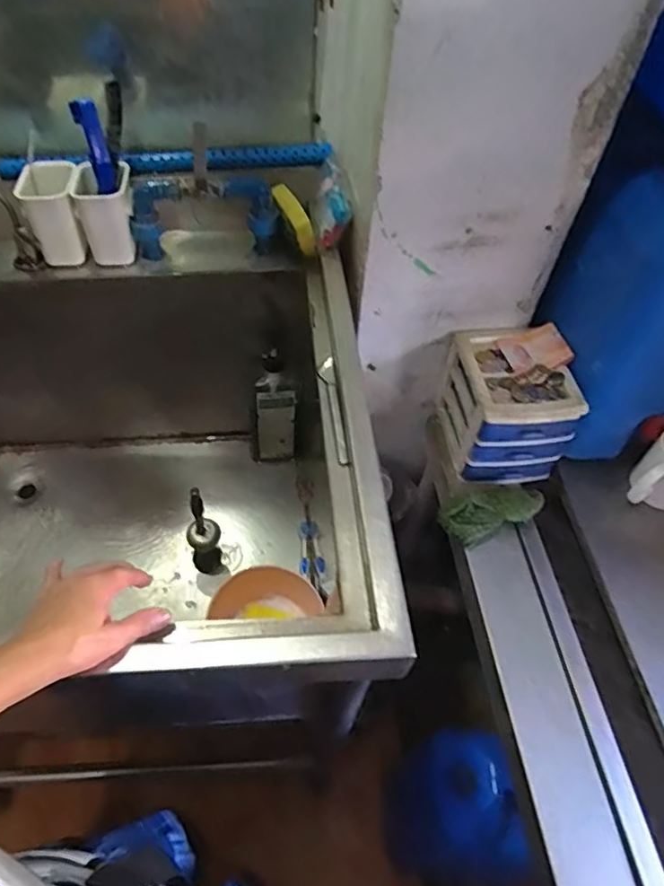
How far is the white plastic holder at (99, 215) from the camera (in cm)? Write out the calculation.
Endpoints: (90, 164), (98, 266)
Physical size ≈ 14.1 cm
Size in the image = √((98 − 90)² + (266 − 164)²) = 102 px
Focal length ≈ 600 px
Depth = focal length × physical size / size in the image = 600 × 14.1 / 102 = 82.9 cm
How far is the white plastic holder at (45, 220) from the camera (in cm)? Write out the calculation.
Endpoints: (42, 160), (56, 267)
Physical size ≈ 14.9 cm
Size in the image = √((56 − 42)² + (267 − 160)²) = 108 px
Depth = focal length × physical size / size in the image = 600 × 14.9 / 108 = 82.8 cm
